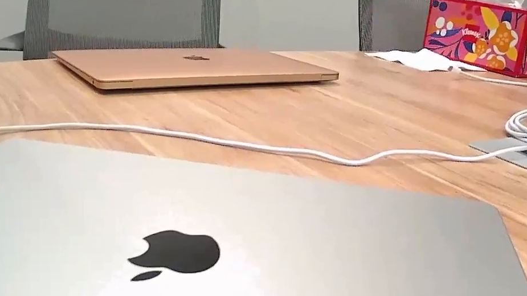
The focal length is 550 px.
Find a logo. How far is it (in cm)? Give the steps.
Position in the image: (178, 253)
Edges: (129, 259), (218, 246)
Size in the image = sqrt((218 - 129)^2 + (259 - 246)^2) = 90 px
Physical size: about 3.9 cm
Distance from the camera = focal length * physical size / size in the image = 550 * 3.9 / 90 = 23.8 cm
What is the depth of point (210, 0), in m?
1.317
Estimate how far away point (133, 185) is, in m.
0.299
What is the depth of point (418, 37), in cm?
120.9
